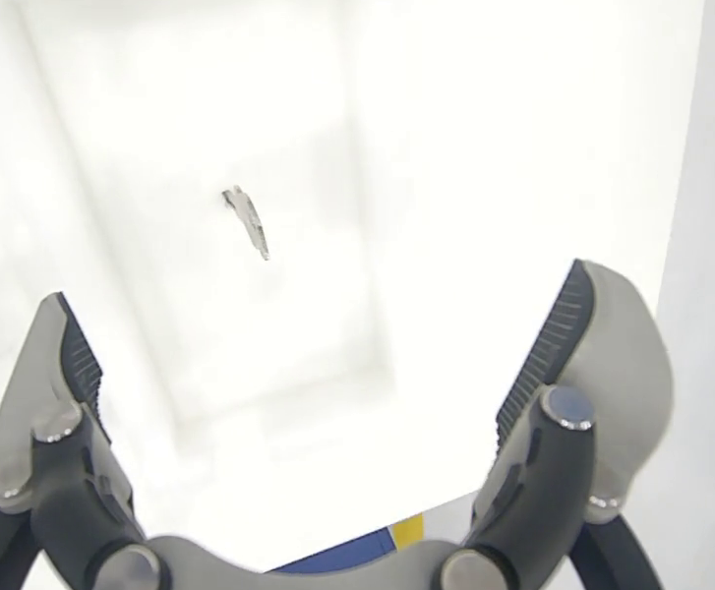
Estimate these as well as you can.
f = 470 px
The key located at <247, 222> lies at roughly 225 mm from the camera.
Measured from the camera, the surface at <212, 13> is 185 mm away.
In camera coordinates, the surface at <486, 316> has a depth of 323 mm.
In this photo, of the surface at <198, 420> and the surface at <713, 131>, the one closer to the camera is the surface at <198, 420>.
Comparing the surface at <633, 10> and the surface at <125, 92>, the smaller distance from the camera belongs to the surface at <125, 92>.
